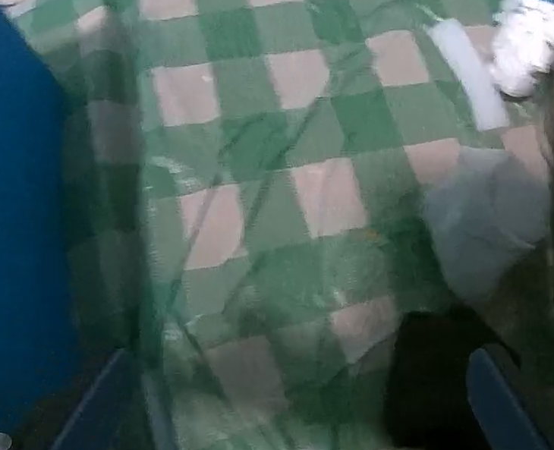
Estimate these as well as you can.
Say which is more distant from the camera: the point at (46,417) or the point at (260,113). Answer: the point at (260,113)
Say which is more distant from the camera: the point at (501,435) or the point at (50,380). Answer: the point at (50,380)
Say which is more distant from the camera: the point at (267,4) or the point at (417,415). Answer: the point at (267,4)
